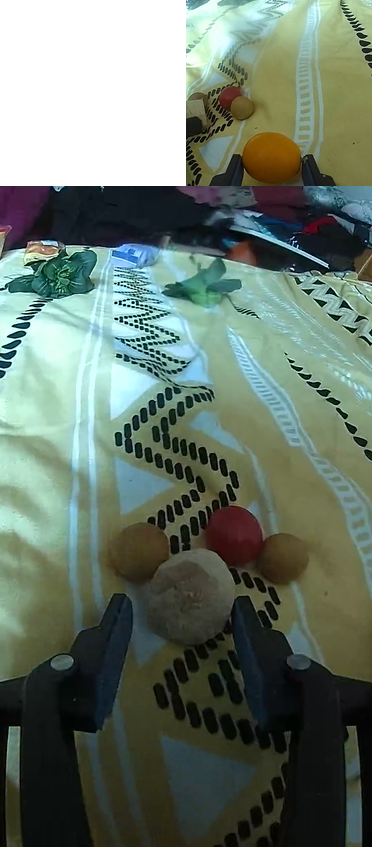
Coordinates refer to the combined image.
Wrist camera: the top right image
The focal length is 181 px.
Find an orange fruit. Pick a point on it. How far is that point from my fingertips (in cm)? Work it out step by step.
Where the fingertips would meet: at (270, 167), depth: about 12.9 cm
Orange fruit: at (271, 156), depth: about 9.9 cm
Ahead = object depth - fingertip depth = 9.9 - 12.9 = -3.0 cm
Right of the fingertips: about 0.0 cm
Down from the fingertips: about -1.5 cm
Straight-line distance = sqrt(ahead^2 + right^2 + down^2) = sqrt((-3.0)^2 + 0.0^2 + (-1.5)^2) = 3.4 cm
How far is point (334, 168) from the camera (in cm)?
12.0
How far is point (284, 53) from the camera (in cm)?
23.5
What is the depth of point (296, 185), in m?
0.12
